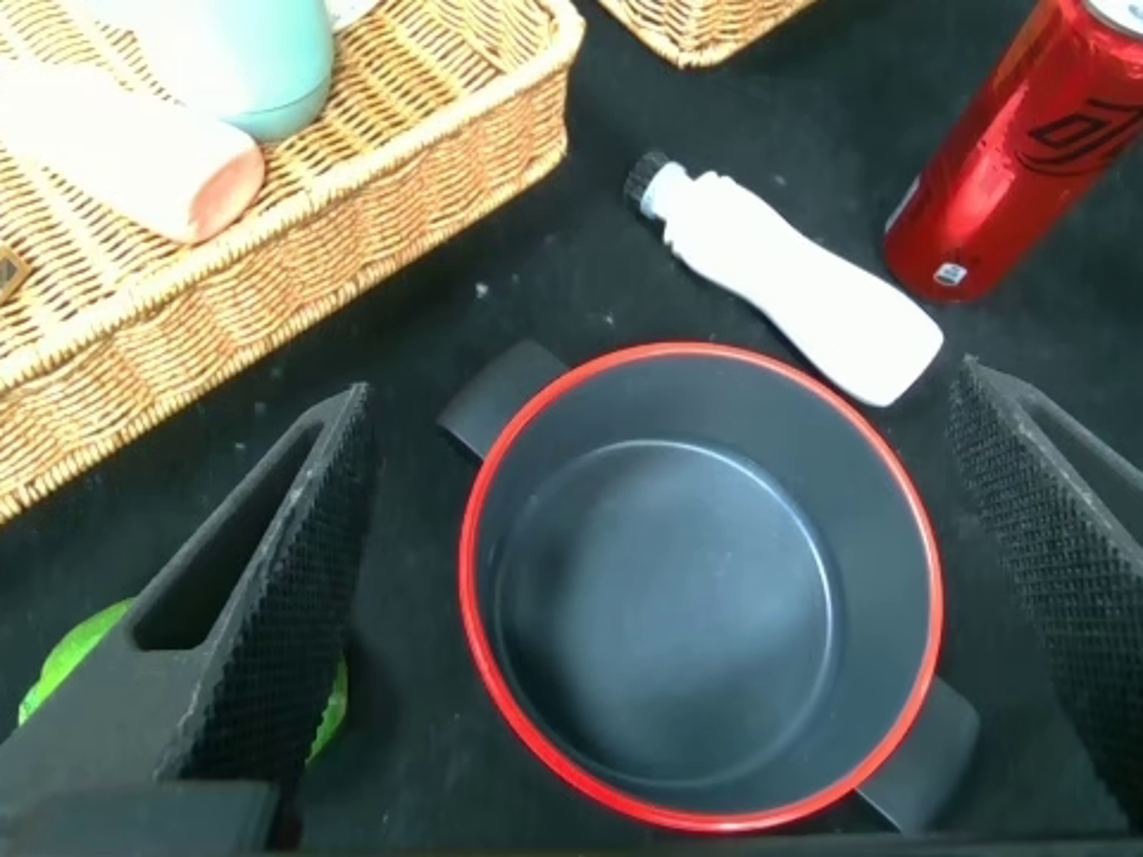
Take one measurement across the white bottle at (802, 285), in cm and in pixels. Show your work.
Actual size ≈ 14.8 cm
Edges: (646, 159), (917, 377)
Size in pixels = √((917 − 646)² + (377 − 159)²) = 348 px
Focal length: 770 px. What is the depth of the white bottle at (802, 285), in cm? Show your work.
Distance from the camera = focal length × actual size ÷ size in pixels = 770 × 14.8 ÷ 348 = 32.7 cm
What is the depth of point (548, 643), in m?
0.279
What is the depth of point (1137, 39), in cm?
23.2
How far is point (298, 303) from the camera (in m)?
0.304
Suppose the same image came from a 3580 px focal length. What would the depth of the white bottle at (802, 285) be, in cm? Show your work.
Distance from the camera = focal length × actual size ÷ size in pixels = 3580 × 14.8 ÷ 348 = 152.3 cm
